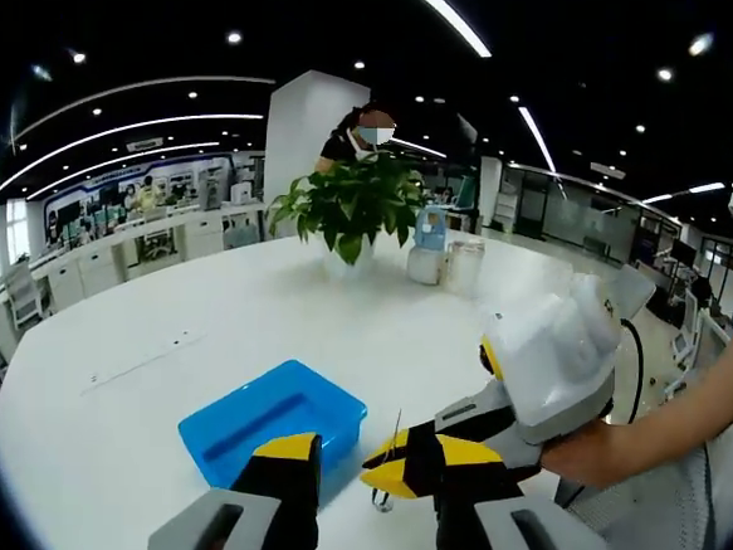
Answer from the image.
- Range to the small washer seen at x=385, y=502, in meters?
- Around 0.177m.
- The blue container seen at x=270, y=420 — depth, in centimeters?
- Around 26.0cm.
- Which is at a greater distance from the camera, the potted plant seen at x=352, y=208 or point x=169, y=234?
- Point x=169, y=234.
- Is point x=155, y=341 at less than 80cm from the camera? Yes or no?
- Yes.
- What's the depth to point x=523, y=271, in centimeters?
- Around 89.7cm.
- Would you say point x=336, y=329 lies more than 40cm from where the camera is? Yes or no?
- Yes.
